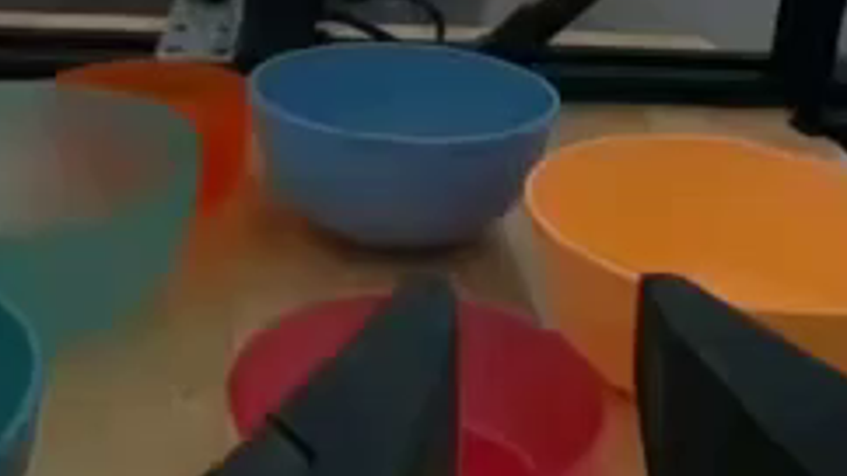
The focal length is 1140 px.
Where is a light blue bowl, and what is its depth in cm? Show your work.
Pixel: (404, 173)
Opposite edges: (264, 145), (544, 145)
Size in pixels = 544 - 264 = 280 px
True size ≈ 12.7 cm
Depth = focal length · true size / size in pixels = 1140 · 12.7 / 280 = 51.7 cm
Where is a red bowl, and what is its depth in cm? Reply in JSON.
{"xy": [530, 386], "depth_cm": 38.8}
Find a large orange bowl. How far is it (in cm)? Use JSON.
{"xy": [778, 225], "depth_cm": 51.2}
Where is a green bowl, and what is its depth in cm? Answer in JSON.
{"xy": [15, 187], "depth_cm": 50.0}
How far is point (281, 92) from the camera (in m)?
0.577
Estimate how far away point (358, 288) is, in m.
0.498
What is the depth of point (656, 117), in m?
0.772
